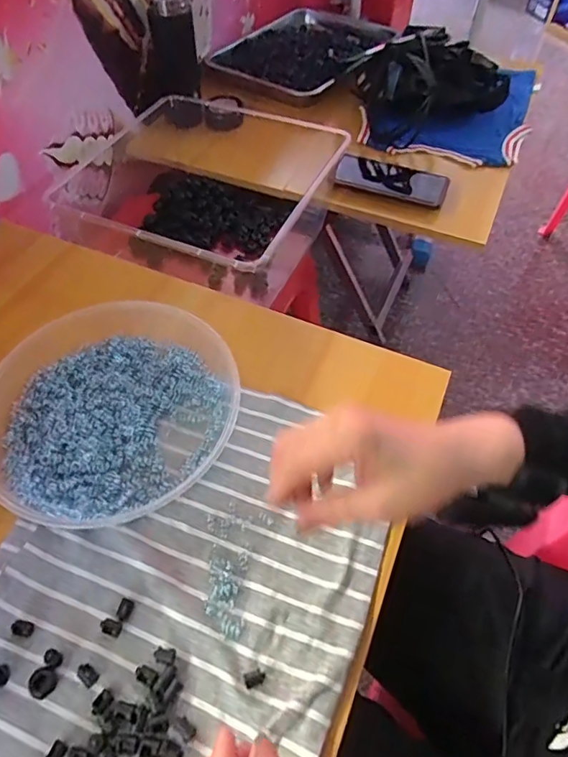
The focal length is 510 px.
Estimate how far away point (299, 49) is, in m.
0.99
